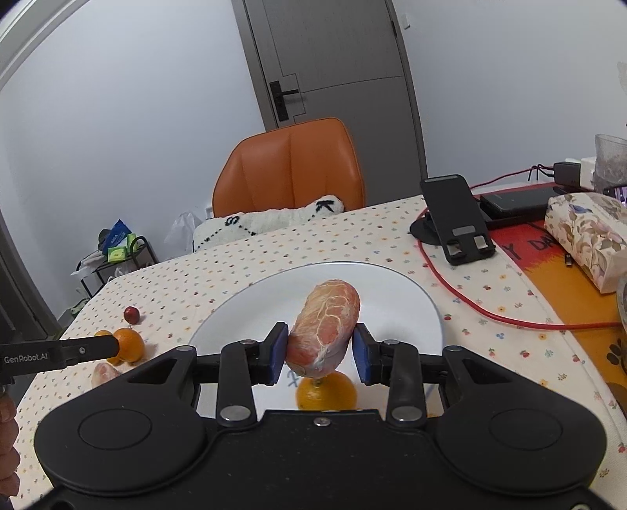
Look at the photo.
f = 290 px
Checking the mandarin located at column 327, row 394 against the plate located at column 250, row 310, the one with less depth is the mandarin.
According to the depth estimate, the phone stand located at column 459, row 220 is 31.8 cm from the camera.
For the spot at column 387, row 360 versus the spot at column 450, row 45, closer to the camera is the spot at column 387, row 360.
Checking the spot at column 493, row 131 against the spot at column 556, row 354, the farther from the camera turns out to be the spot at column 493, row 131.
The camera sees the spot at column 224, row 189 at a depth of 83.0 cm.
